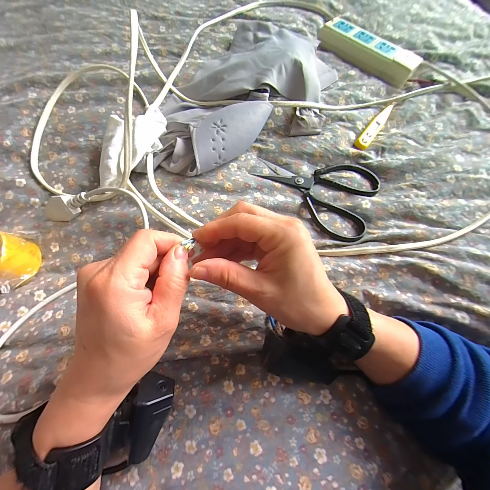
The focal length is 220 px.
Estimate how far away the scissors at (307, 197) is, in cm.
32.1
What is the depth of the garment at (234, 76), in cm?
34.1
